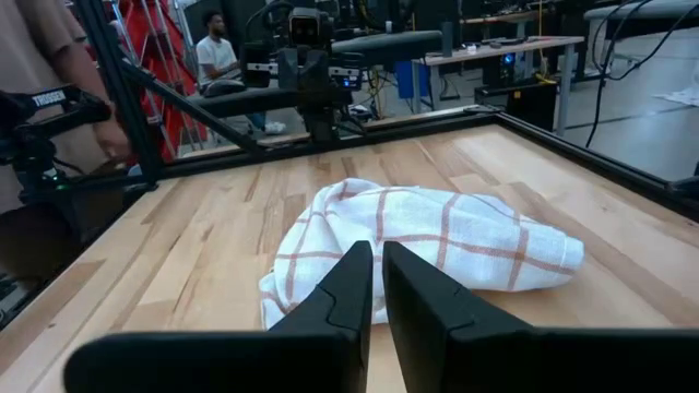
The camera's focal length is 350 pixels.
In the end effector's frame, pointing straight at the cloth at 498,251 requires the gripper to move down.
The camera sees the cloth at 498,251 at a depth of 11 inches.
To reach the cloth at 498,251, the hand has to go right.
